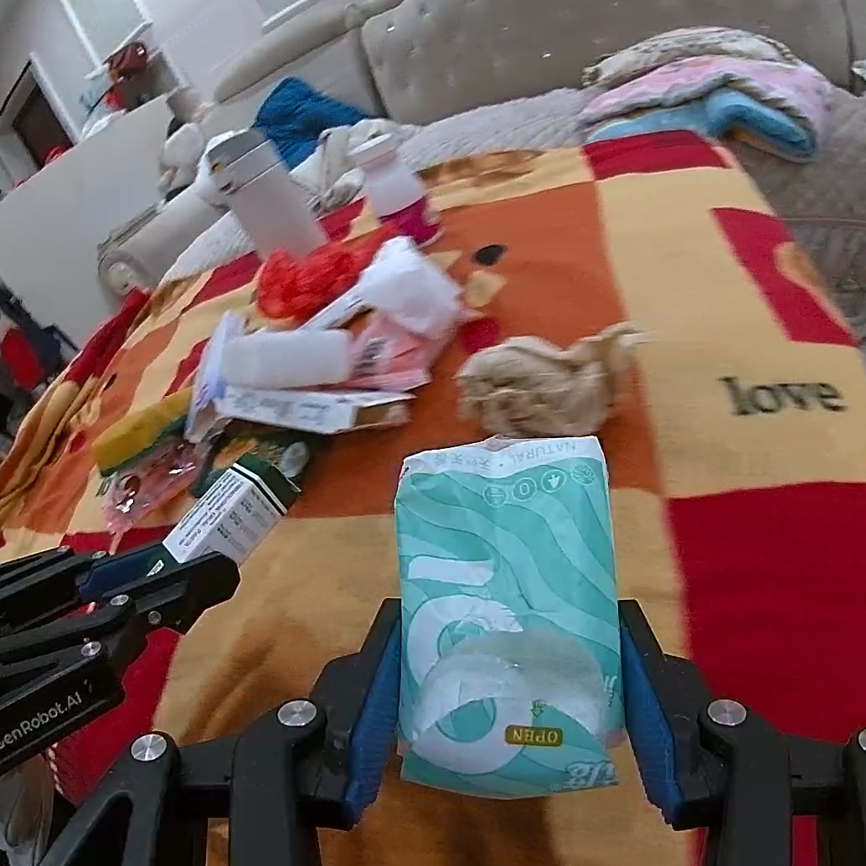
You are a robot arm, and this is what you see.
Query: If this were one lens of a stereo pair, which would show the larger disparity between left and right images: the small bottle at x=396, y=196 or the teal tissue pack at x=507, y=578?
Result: The teal tissue pack
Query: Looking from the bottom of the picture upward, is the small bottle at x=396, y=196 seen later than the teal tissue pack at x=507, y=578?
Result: Yes
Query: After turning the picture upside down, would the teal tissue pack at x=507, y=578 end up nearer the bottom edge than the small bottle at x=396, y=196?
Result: No
